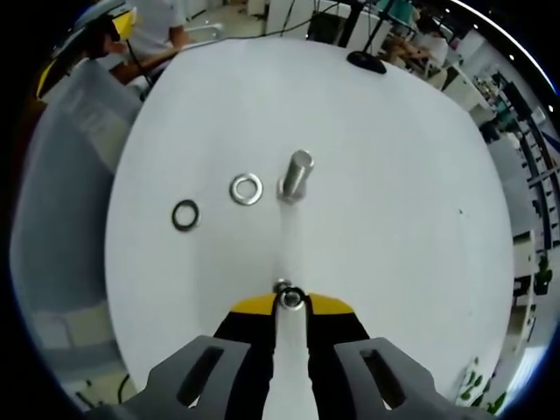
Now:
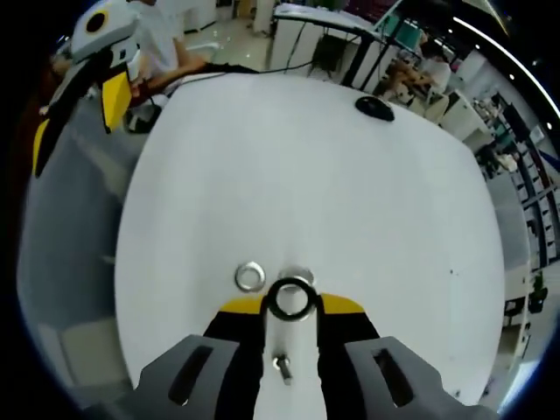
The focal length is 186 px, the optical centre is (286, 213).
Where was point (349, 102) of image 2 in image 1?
[342, 57]
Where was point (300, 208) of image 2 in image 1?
[297, 132]
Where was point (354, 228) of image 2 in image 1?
[355, 152]
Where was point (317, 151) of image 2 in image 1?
[311, 90]
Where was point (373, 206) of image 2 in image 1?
[371, 135]
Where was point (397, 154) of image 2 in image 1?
[392, 99]
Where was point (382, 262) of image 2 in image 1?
[389, 188]
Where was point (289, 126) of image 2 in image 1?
[283, 73]
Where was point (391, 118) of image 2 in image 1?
[383, 71]
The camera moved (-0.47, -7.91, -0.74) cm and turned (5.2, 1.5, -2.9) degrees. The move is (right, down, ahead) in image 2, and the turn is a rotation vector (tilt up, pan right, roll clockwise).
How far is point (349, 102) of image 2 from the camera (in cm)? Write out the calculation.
Match in image 1: (342, 57)
Lens distortion: too large to triangulate
Estimated depth ≈ 35.8 cm
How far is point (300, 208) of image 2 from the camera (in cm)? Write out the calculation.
Match in image 1: (297, 132)
Lens distortion: too large to triangulate
Estimated depth ≈ 24.5 cm
